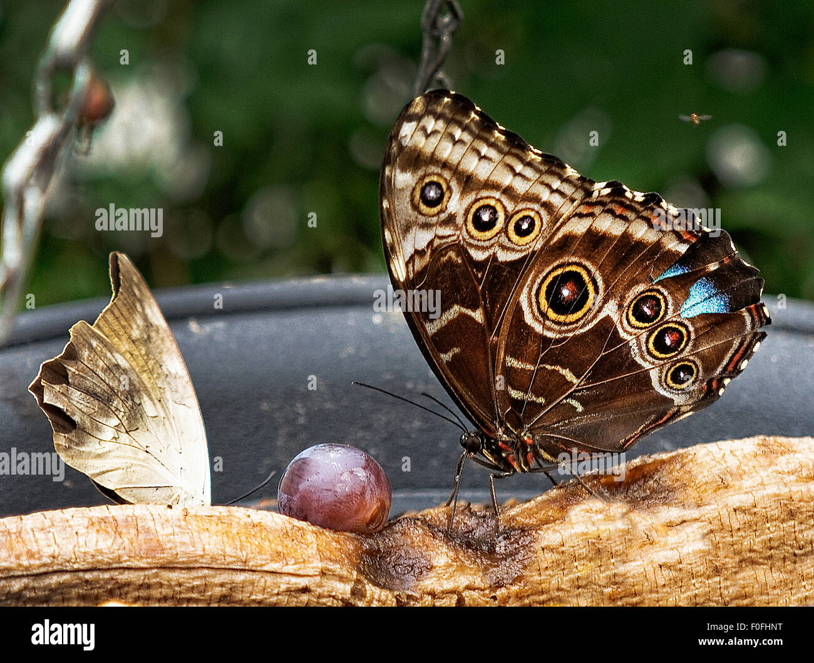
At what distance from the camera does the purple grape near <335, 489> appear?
Approximately 26.4 cm

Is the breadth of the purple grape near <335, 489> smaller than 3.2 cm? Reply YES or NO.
YES

